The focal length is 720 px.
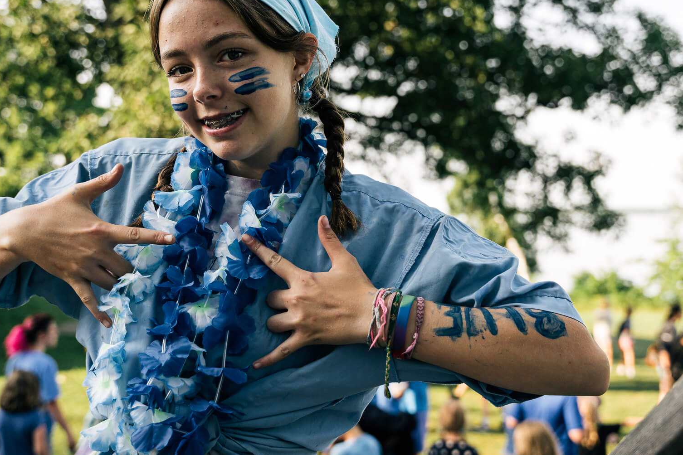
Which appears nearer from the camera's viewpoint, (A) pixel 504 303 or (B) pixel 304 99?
(A) pixel 504 303

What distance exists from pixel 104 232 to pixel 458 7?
30.5 feet

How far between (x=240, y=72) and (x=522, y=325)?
758 mm

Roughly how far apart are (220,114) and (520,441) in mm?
4096

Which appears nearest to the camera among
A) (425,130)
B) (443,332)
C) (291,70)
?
(443,332)

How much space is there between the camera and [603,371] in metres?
1.33

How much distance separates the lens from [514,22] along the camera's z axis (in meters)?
11.3

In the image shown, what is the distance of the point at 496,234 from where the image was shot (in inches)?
700

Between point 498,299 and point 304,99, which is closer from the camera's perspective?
point 498,299

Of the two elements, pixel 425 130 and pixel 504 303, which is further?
pixel 425 130

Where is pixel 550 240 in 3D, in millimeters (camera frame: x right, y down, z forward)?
(3708, 230, 12590)

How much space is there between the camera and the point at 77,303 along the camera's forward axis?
64.0 inches

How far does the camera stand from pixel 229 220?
165 cm

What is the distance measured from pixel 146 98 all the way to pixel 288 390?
7572mm

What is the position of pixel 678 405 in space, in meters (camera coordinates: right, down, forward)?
(0.39, 0.21, 0.83)

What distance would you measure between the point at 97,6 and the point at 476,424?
883 centimetres

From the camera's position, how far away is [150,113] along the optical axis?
8.40 m

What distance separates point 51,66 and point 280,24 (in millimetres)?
10237

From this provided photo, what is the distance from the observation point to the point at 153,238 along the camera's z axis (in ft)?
4.50

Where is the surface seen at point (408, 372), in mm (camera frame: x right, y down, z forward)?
(129, 278, 1372)

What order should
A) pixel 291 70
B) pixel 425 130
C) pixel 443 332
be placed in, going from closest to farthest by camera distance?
pixel 443 332
pixel 291 70
pixel 425 130

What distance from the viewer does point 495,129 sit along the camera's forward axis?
36.4 feet

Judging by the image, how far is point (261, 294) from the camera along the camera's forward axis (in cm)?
148
